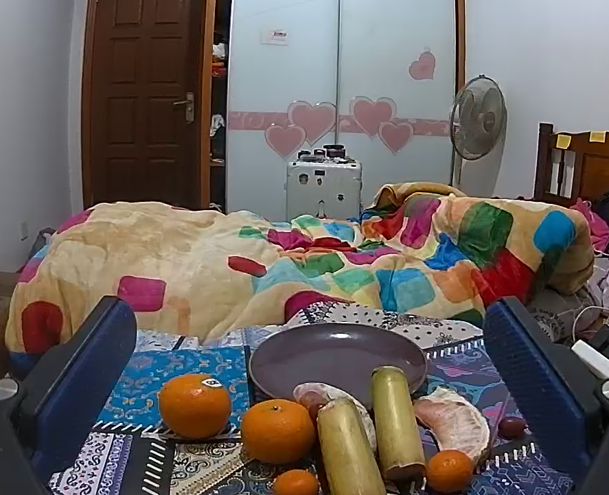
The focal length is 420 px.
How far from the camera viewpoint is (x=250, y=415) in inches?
13.22

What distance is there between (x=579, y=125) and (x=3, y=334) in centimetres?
205.4

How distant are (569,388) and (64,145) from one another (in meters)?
3.027

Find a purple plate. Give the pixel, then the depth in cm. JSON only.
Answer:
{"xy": [303, 348], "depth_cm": 51.6}

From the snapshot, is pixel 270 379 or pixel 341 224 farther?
pixel 341 224

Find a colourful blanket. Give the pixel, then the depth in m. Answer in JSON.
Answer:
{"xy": [309, 259], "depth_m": 0.986}

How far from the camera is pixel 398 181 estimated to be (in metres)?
2.417

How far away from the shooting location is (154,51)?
8.190 ft

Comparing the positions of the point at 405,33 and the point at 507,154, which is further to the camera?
the point at 405,33

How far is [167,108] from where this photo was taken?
262.4 cm

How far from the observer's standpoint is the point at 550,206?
0.818m

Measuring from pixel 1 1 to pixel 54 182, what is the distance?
1.252 meters

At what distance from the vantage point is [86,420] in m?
0.086

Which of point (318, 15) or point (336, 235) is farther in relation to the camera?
point (318, 15)

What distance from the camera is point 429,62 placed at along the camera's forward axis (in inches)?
89.31

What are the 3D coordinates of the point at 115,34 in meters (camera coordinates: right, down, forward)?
(-1.315, -1.406, 2.413)

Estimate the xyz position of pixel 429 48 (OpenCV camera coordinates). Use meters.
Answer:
(0.755, -1.171, 2.245)

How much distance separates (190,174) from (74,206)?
90.1 centimetres

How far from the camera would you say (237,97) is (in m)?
2.164
